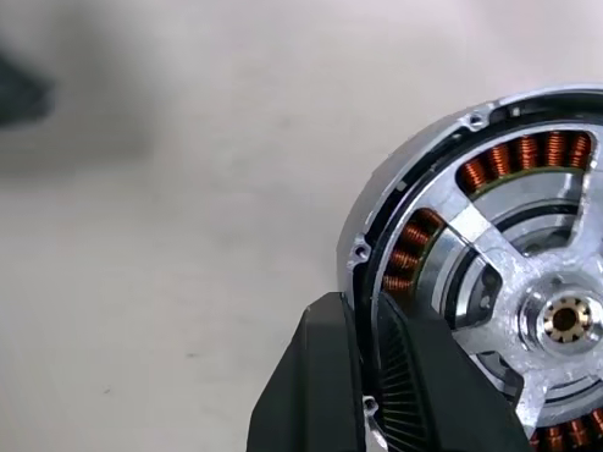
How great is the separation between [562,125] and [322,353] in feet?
0.191

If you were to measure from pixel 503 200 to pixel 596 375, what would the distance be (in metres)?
0.037

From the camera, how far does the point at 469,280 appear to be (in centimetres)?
9.0

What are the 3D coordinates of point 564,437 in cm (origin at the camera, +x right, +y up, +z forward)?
(5.1, -4.1, 9.0)

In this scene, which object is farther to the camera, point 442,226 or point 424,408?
point 442,226

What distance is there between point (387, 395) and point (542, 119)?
56 mm

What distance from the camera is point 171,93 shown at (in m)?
0.166

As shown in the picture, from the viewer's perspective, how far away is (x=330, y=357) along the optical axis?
0.226 feet

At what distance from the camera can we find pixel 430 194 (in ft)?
0.286

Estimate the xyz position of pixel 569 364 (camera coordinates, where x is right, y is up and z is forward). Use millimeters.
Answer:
(50, -26, 87)

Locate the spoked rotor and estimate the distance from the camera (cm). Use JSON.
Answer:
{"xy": [564, 317], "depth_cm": 8.7}

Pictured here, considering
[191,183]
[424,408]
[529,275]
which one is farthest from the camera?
[191,183]

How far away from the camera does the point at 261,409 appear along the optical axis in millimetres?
65

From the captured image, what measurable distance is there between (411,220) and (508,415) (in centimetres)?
4.0

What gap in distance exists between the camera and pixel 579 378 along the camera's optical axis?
0.087m

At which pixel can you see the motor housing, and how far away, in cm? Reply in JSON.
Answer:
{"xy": [407, 246], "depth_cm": 9.2}

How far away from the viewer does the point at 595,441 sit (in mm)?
90

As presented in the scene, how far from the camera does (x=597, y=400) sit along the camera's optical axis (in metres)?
0.091
